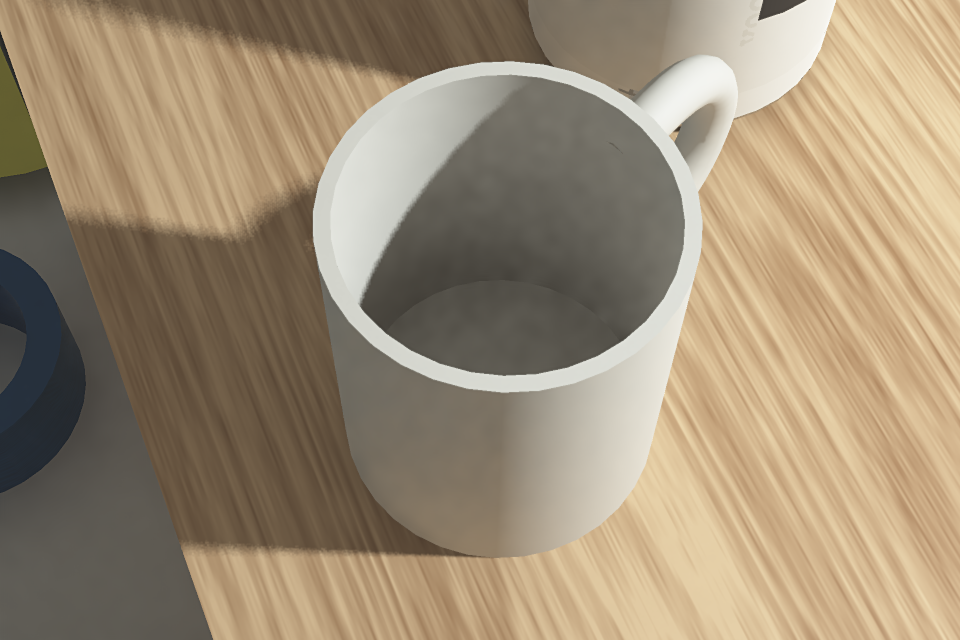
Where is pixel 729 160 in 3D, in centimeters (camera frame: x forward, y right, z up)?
(36.3, 5.9, 3.8)

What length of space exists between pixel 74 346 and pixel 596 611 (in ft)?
1.417

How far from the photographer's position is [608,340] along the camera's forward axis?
1.099 feet

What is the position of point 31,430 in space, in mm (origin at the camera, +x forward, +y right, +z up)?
(653, -192, -47)

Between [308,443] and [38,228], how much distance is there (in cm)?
45.5

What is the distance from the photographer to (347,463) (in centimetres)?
32.5

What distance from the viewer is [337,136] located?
0.366 meters

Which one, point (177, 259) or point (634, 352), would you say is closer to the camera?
point (634, 352)

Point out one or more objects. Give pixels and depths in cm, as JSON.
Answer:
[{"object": "mug", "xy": [513, 280], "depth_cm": 34.2}]

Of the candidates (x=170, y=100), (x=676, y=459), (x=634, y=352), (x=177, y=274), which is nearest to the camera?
(x=634, y=352)

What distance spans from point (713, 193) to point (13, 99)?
0.512 meters

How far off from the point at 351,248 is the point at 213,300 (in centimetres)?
6.6

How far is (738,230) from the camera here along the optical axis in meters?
0.354

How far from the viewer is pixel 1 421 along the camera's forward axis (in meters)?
0.639

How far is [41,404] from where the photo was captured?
64.9 centimetres

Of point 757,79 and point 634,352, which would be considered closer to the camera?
point 634,352

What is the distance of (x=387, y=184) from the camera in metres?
0.291

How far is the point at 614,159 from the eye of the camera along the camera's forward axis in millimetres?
286
